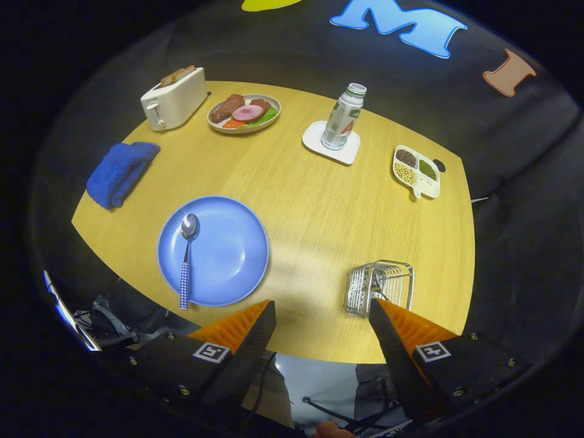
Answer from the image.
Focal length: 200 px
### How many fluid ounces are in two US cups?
There are 16 US fluid ounces in two US cups.

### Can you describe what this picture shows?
A wide-angle view of a wooden table set with a toaster, a plate of food, a drink container, a blue plate with a spoon, a blue cloth, a divided dish and a wire basket, with two gripper fingers in the foreground.

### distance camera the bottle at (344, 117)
34.5 cm

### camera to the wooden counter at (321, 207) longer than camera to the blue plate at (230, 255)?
yes

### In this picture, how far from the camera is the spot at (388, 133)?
50.9 cm

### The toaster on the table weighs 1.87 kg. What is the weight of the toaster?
1.87 kg

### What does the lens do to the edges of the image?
Curves and darkens them

